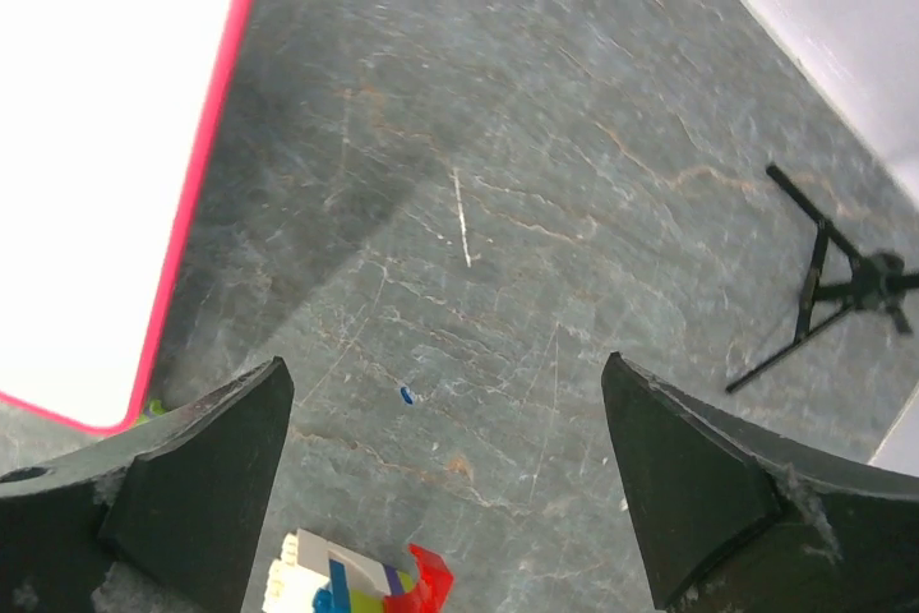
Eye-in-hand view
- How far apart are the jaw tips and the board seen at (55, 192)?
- 189 millimetres.
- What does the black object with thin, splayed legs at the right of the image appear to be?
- It appears to be a small tripod or stand.
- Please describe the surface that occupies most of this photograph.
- It is a grey, marble-like surface with pale and brownish veins.
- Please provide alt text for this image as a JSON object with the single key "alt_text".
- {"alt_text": "View between two dark gripper fingers over a veined grey surface, with a pink-edged white panel at the left, a black stand at the right and colourful toy-like pieces at the bottom."}
